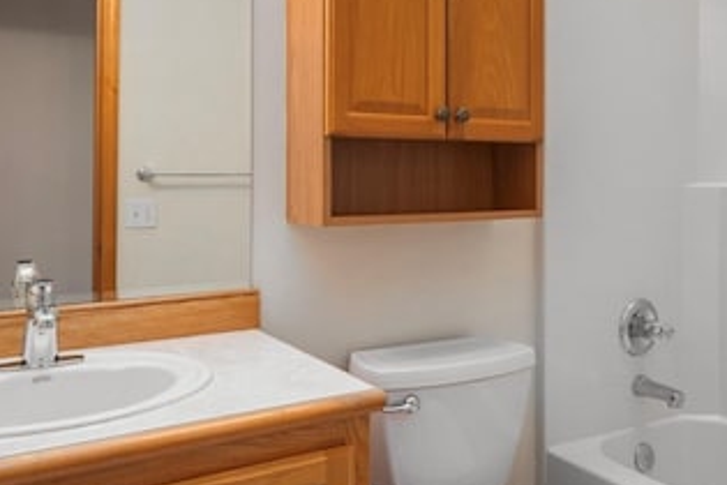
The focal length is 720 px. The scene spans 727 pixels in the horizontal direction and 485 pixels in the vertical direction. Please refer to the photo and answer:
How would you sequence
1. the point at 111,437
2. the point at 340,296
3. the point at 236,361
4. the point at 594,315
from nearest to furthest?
the point at 111,437
the point at 236,361
the point at 340,296
the point at 594,315

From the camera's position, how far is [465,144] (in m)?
1.94

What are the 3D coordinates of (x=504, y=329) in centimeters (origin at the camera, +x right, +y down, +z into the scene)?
(40, 24, 203)

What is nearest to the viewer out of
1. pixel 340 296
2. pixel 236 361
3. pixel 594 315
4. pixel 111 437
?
pixel 111 437

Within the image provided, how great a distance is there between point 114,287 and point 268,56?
610 mm

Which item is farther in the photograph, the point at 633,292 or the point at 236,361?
the point at 633,292

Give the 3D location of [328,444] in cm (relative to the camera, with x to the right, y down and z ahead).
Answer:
(-5, 32, 116)

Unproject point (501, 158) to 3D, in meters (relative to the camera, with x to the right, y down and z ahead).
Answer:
(0.39, -0.23, 1.96)

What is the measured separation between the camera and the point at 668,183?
7.48ft

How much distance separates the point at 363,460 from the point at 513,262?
1000mm

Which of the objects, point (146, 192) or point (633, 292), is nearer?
point (146, 192)

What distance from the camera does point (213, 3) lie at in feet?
5.30

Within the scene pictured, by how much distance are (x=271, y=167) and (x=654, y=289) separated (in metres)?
1.33

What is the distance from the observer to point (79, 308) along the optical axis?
58.3 inches

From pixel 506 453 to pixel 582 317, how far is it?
57 cm

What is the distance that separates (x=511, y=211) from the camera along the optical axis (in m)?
1.90

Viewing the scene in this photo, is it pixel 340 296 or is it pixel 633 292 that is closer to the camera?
pixel 340 296

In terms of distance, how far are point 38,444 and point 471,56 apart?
47.2 inches

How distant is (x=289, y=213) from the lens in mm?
1691

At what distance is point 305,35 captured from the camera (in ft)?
5.20

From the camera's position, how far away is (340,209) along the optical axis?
1769 millimetres

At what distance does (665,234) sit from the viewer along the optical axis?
2.29 meters

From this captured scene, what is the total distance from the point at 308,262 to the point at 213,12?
0.61 meters
